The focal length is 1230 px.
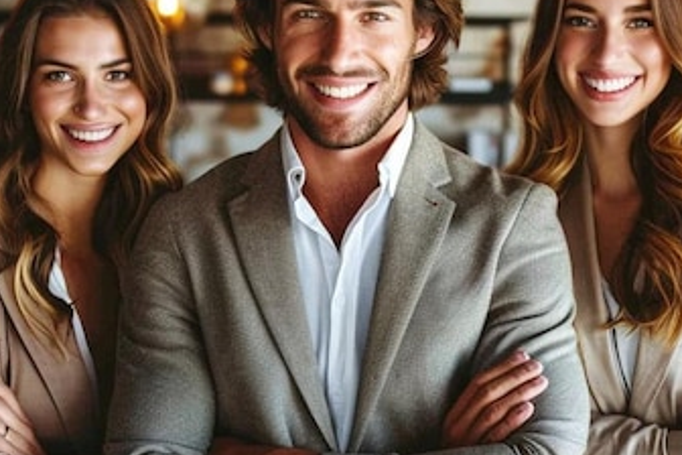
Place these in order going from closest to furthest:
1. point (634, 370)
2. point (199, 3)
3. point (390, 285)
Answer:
point (390, 285) < point (634, 370) < point (199, 3)

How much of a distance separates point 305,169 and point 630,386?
0.62m

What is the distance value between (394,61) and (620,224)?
582 mm

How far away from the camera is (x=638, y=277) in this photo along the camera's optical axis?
192 centimetres

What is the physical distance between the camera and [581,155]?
83.8 inches

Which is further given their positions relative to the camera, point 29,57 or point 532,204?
point 29,57

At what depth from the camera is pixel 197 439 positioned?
161 centimetres

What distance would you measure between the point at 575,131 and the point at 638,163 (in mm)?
121

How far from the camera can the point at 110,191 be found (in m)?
2.06

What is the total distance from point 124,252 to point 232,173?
0.96 ft

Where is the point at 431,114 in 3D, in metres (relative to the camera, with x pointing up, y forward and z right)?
(0.61, 6.63, 0.49)

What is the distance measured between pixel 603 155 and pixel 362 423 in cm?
78

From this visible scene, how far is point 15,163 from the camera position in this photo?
1.98 m

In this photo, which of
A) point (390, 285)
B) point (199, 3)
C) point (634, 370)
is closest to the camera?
point (390, 285)

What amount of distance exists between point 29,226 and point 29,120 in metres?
0.19

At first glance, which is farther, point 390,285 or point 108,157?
point 108,157

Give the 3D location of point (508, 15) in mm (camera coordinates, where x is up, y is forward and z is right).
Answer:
(1132, 6583, 895)

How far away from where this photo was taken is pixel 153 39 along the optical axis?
6.63 feet

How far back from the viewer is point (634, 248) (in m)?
1.96

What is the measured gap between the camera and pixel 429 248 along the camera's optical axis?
5.32 ft

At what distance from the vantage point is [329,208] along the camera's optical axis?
68.4 inches

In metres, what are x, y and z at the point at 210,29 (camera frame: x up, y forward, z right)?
(1.06, 6.64, -0.70)

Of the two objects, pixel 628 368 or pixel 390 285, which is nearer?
pixel 390 285
